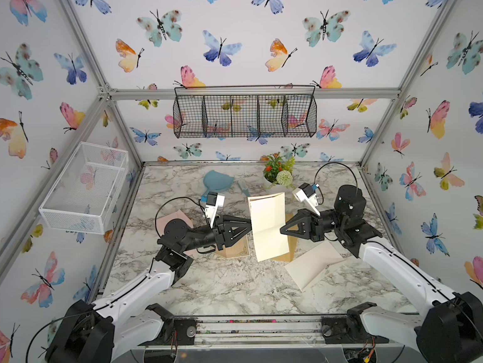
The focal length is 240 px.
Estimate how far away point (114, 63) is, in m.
0.883
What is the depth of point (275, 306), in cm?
81.0
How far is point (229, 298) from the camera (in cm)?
82.4
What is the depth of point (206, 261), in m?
0.908
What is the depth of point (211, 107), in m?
0.980
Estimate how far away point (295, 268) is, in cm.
89.0
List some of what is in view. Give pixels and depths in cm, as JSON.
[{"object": "cream white envelope", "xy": [303, 270], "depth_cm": 88.2}, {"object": "white pot with artificial plant", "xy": [278, 170], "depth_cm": 99.8}, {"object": "aluminium base rail", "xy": [221, 332], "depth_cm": 76.7}]
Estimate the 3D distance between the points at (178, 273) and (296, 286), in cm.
46.1
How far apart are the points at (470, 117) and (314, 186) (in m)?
0.501
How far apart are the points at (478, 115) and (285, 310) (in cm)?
81.4
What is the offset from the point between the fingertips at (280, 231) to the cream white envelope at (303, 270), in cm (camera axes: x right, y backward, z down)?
12.7, -24.1, 19.2
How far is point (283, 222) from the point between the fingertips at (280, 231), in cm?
2.7
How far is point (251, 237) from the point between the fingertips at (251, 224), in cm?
4.1
